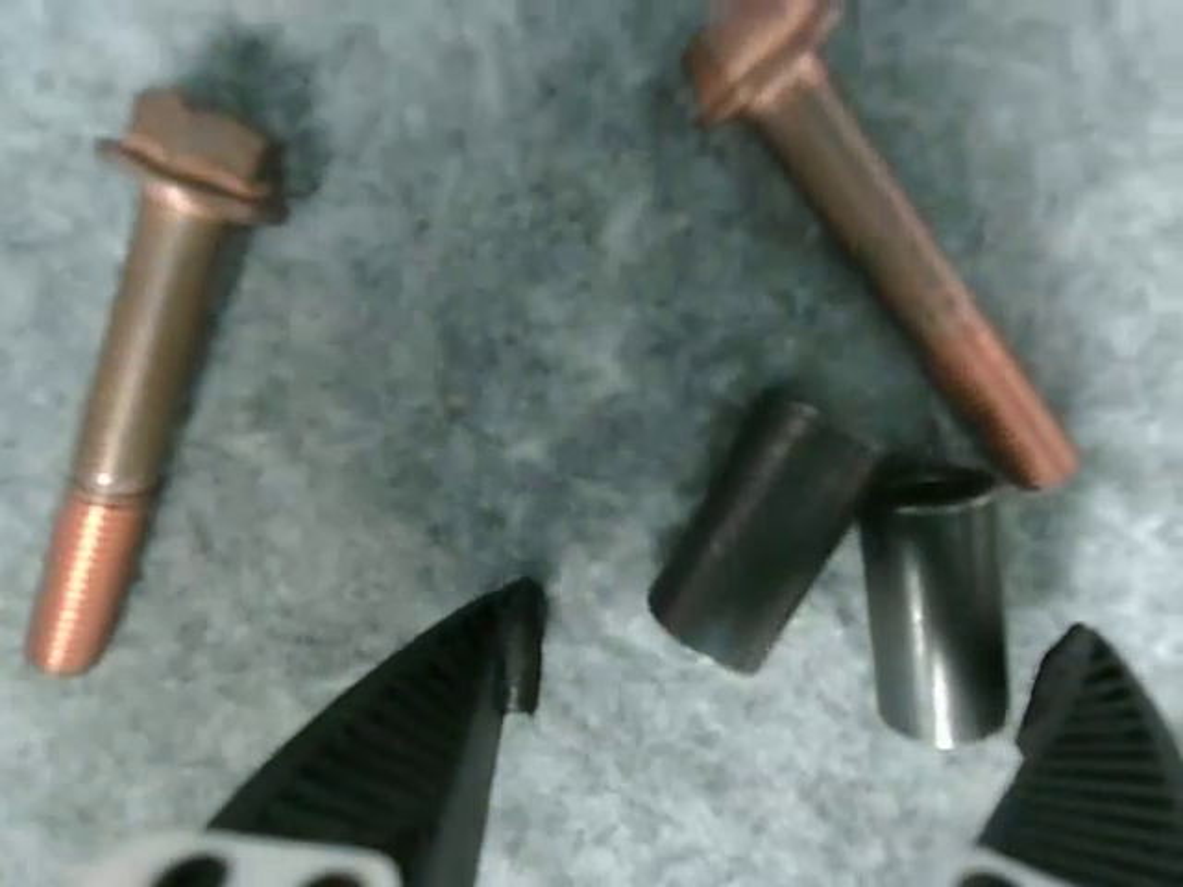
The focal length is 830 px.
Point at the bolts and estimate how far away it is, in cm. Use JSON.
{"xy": [152, 352], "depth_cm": 10.4}
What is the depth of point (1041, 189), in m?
0.116
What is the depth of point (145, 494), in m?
0.113
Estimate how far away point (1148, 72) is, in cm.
11.4
